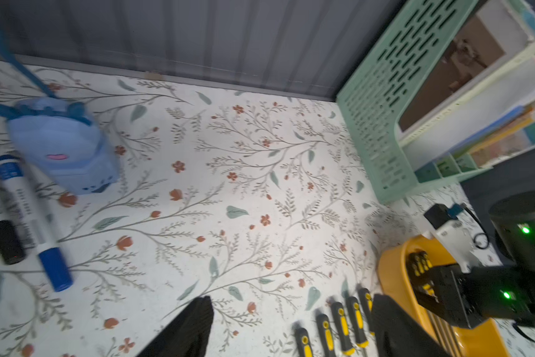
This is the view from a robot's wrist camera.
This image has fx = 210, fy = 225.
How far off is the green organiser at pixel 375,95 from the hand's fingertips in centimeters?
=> Approx. 40.7 cm
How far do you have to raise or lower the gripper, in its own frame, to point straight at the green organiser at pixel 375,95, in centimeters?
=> 5.3 cm up
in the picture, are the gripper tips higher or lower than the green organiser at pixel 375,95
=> Lower
